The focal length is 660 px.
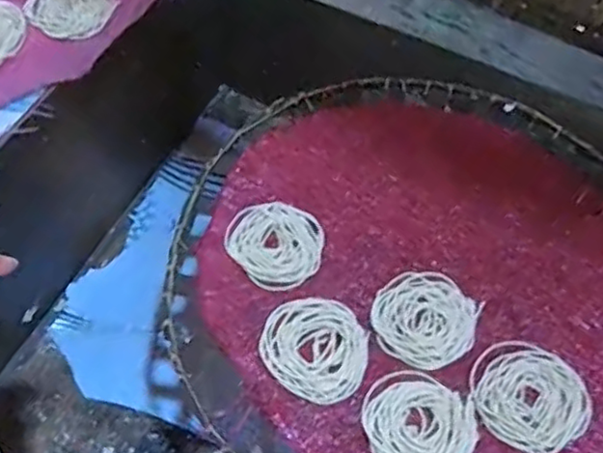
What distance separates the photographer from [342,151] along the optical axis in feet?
1.842

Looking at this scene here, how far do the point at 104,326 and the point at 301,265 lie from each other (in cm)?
28.6

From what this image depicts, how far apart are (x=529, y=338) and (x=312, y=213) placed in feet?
0.612

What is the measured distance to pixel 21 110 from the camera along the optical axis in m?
0.514

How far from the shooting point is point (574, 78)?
2.621 feet

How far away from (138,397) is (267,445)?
0.260 meters

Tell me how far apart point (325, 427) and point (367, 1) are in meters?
0.580

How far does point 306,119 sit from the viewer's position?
573mm

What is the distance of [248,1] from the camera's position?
729 mm

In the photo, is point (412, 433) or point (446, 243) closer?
point (412, 433)

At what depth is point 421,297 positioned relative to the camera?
0.491 m

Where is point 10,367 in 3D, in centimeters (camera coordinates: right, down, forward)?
(-29.6, 14.4, 64.3)

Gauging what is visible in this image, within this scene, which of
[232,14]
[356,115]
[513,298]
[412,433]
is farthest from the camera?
[232,14]

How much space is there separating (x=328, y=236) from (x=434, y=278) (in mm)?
87

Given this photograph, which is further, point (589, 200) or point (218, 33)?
point (218, 33)

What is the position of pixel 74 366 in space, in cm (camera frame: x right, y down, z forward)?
(-23.2, 14.4, 65.1)

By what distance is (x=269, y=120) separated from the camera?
56.5cm

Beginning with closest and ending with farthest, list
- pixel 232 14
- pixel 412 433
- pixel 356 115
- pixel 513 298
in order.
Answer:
pixel 412 433, pixel 513 298, pixel 356 115, pixel 232 14

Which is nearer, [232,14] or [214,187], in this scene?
[214,187]

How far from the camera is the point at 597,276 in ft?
1.668

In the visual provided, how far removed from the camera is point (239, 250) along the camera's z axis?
496mm

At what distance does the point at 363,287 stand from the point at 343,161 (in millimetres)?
117

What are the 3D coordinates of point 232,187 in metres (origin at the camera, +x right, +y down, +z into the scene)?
(-0.056, -0.030, 0.528)
